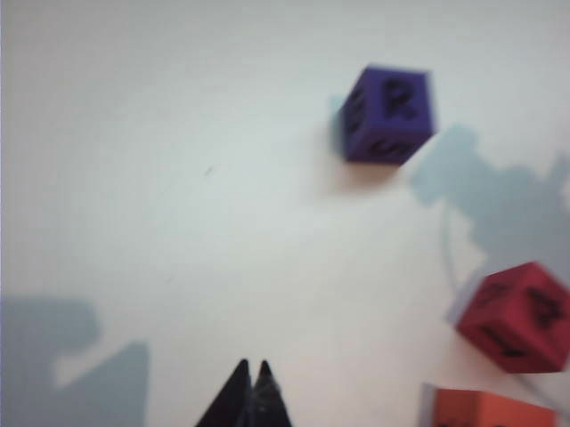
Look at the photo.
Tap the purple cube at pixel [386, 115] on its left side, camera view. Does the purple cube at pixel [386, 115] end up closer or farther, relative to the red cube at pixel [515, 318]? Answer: closer
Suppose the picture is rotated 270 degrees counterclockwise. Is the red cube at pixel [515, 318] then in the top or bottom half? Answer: bottom
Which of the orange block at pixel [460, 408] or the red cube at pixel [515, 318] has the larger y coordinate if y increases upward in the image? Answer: the red cube
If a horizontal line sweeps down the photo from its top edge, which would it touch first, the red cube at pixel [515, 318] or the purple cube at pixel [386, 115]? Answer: the purple cube
